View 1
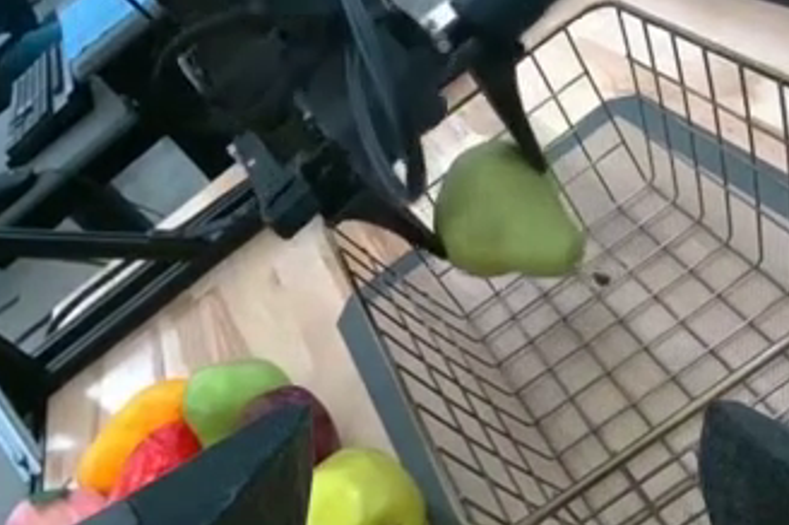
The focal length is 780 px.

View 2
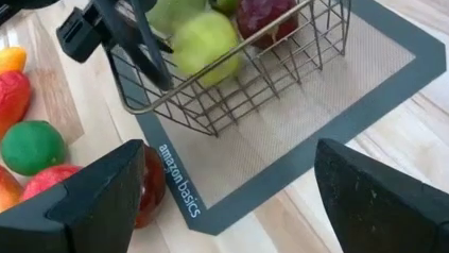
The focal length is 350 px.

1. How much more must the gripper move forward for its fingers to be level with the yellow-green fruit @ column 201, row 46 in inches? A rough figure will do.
10 inches more.
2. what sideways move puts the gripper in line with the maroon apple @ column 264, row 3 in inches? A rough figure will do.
Something like 2 inches right.
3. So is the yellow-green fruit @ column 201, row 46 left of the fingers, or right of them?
Left, I think.
